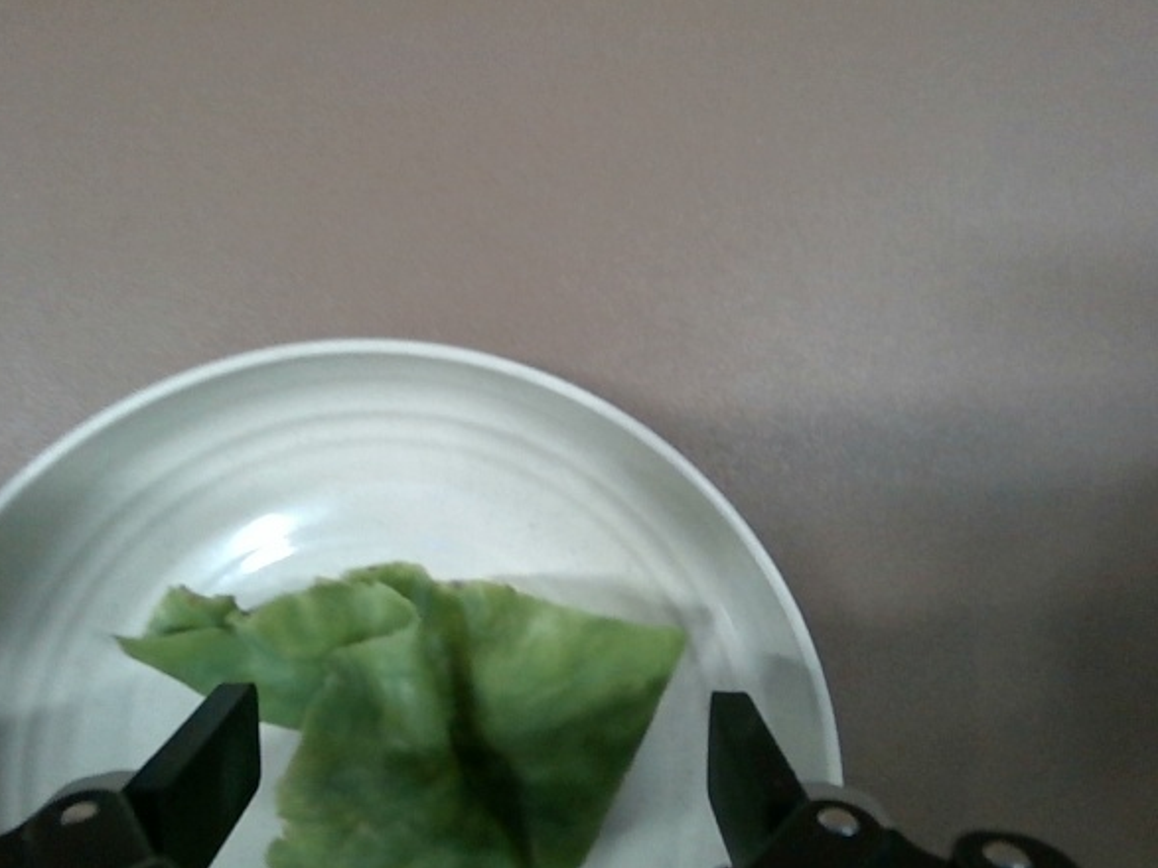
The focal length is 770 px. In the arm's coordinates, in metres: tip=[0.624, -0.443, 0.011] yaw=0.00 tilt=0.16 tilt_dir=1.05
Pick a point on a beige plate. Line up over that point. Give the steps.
Beige plate: at (75, 527)
Where the gripper would land: (484, 727)
Gap right in the image ~ -0.085 m
Gap up in the image ~ 0.044 m
Image right, in the arm's axes = (cos(yaw), sin(yaw)) = (cos(0.00), sin(0.00)) = (1.000, 0.000)
Image up, in the arm's axes = (-sin(yaw), cos(yaw)) = (0.000, 1.000)
Move = gap right * image right + gap up * image up = -0.085 * (1.000, 0.000) + 0.044 * (0.000, 1.000) = (-0.085, 0.044) m
Target = tip + move = (0.624, -0.443) + (-0.085, 0.044) = (0.539, -0.399) m
Length of the move = sqrt((-0.085)**2 + 0.044**2) = 0.096 m
Lined up before moving (within 0.02 m)? 0.096 >= 0.02, so no
